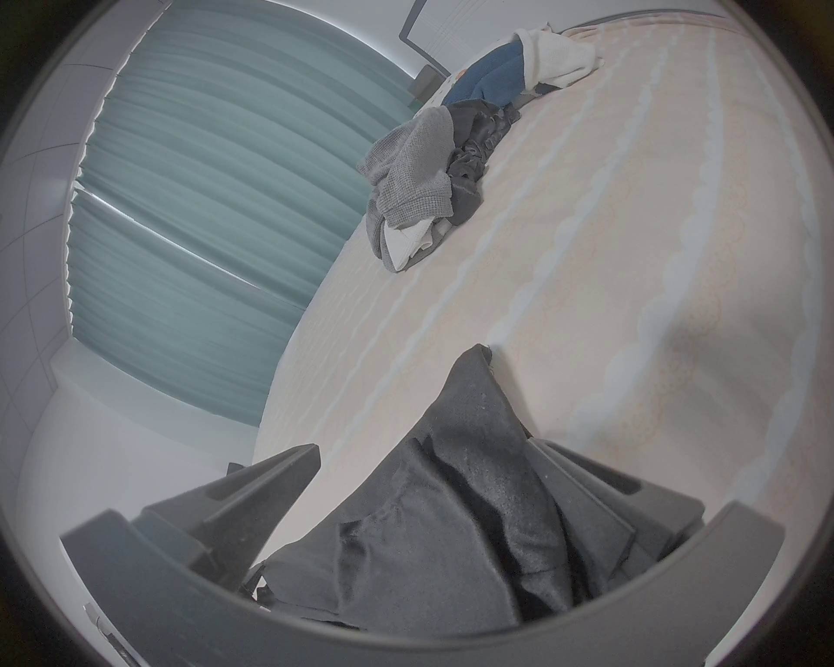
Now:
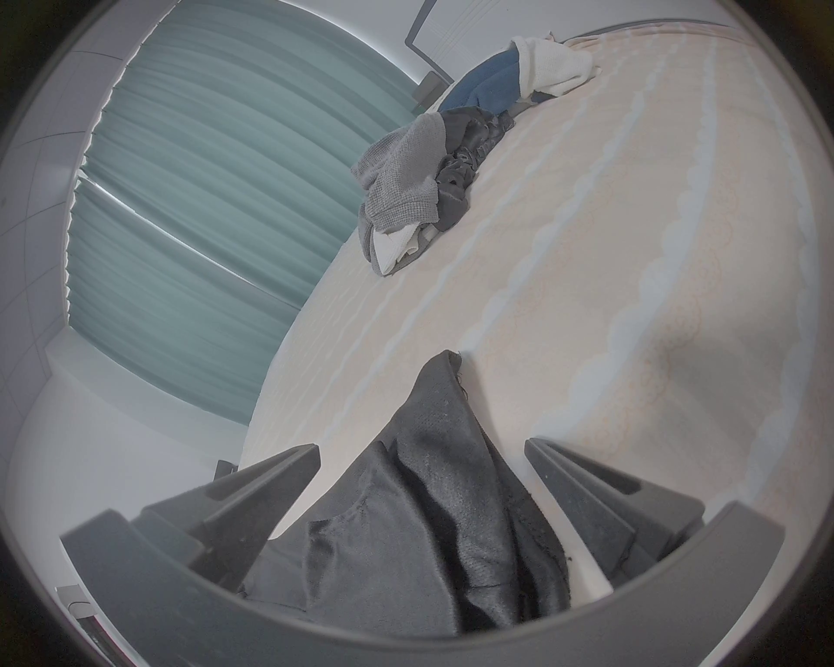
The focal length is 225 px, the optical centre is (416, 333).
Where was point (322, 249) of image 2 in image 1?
[323, 248]
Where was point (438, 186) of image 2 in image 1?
[451, 180]
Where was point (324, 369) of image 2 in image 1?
[339, 368]
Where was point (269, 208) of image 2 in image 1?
[270, 209]
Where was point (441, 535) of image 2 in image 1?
[488, 527]
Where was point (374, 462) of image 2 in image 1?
[410, 459]
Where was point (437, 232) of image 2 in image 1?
[450, 226]
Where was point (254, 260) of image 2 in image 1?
[256, 262]
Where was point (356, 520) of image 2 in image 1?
[390, 519]
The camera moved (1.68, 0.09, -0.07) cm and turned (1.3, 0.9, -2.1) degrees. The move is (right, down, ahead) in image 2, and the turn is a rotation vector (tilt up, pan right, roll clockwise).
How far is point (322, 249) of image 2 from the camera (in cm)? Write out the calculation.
Match in image 1: (323, 248)
Lens distortion: small
Without the rotation = (323, 248) rotated by (-1.3, -0.9, 2.1) degrees = (323, 250)
Shift in x = 323 - 322 = 1 px, too small to triangulate
Depth by eye ≈ 138.2 cm
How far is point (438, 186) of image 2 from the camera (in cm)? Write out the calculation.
Match in image 1: (451, 180)
Lens distortion: too large to triangulate
Depth by eye ≈ 22.7 cm
